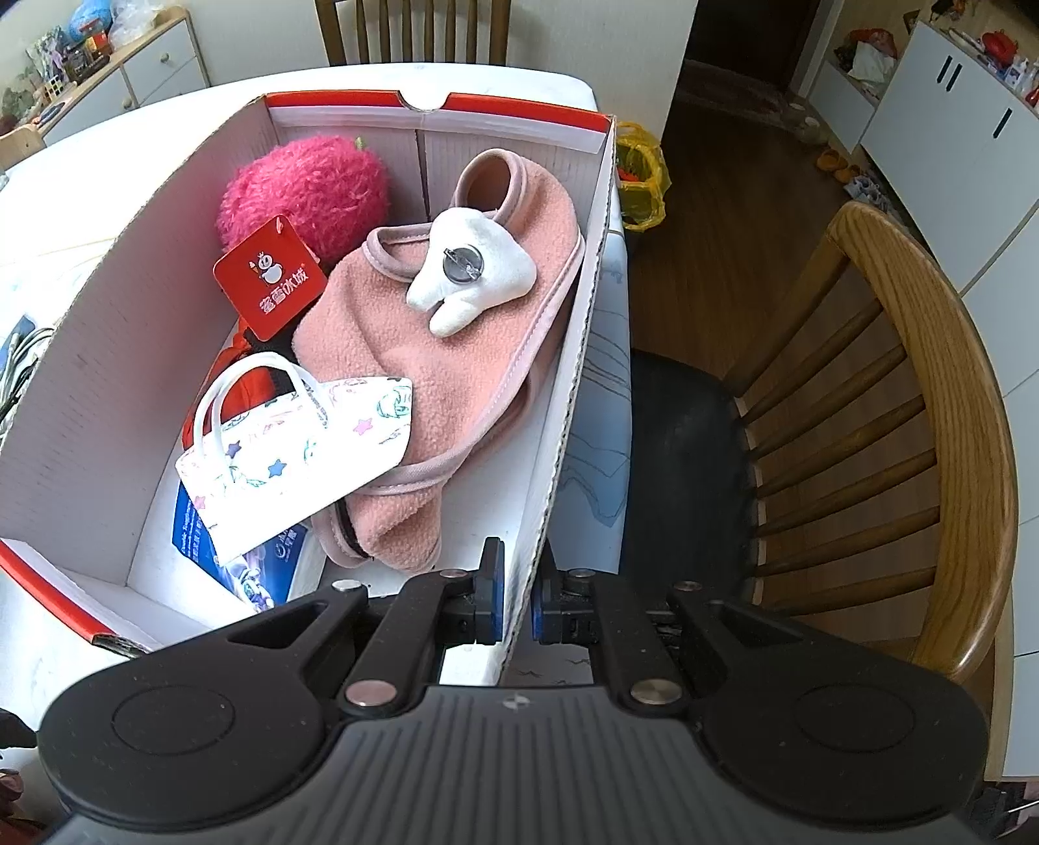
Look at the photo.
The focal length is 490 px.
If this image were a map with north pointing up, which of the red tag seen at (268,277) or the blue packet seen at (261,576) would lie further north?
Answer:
the red tag
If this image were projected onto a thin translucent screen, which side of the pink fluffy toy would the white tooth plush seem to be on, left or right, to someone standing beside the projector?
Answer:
right
